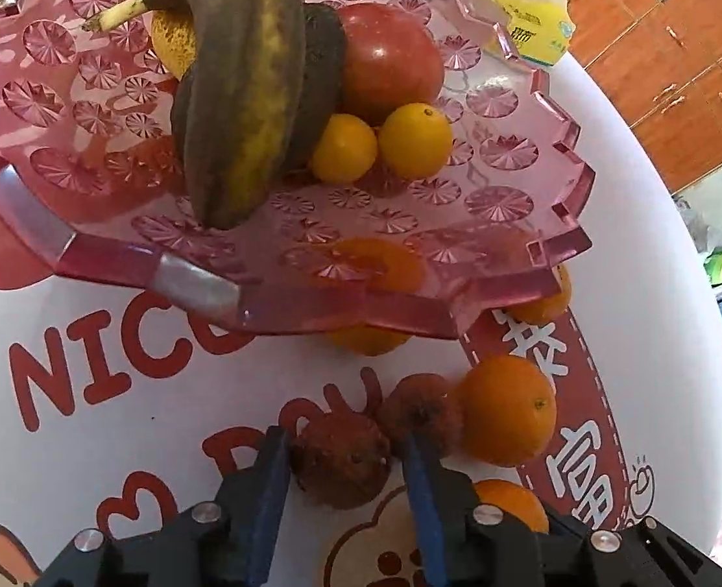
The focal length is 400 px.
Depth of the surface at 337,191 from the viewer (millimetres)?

The surface at 337,191 appears at a camera distance of 167 millimetres.

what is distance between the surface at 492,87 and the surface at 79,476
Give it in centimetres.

The vector from the surface at 492,87 to the surface at 79,476 has a length of 26.4 centimetres.

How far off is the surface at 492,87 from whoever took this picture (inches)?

From where the picture was taken, the surface at 492,87 is about 7.8 inches away.

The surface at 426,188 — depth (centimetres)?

The camera sees the surface at 426,188 at a depth of 17.3 centimetres.

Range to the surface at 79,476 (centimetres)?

The surface at 79,476 lies at roughly 9.6 centimetres from the camera.

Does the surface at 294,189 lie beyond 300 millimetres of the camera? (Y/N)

N.

